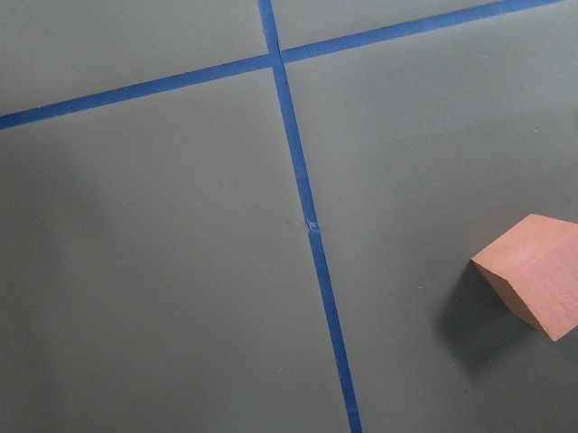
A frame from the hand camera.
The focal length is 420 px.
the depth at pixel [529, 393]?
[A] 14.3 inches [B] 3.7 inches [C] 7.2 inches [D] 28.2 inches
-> [A]
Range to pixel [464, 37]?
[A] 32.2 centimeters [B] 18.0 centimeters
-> [A]
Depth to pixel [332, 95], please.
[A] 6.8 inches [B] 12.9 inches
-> [B]
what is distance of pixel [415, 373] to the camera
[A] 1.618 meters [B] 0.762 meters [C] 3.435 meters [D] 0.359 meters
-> [D]
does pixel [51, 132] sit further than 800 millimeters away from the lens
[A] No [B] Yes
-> [A]
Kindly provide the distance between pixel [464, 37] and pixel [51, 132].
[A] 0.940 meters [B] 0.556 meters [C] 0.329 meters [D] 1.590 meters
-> [C]
